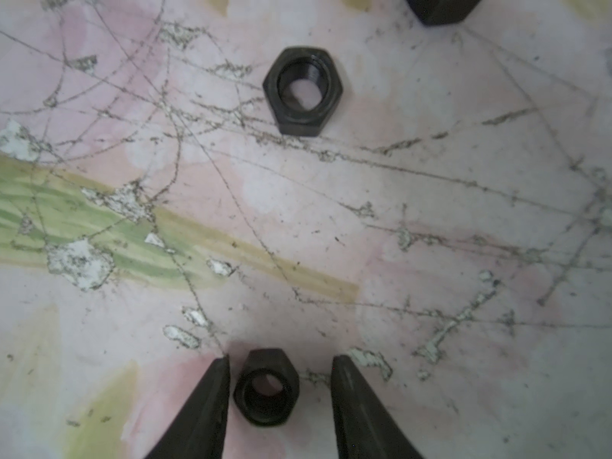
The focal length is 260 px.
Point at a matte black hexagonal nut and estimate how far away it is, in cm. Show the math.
Pixel: (302, 62)
Edge pixels: (269, 105), (339, 76)
Apparent size = √((339 − 269)² + (105 − 76)²) = 76 px
Actual size ≈ 2.3 cm
Distance from the camera = focal length × actual size ÷ apparent size = 260 × 2.3 ÷ 76 = 7.9 cm
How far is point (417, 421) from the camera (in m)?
0.095
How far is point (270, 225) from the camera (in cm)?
9.6
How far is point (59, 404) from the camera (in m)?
0.103
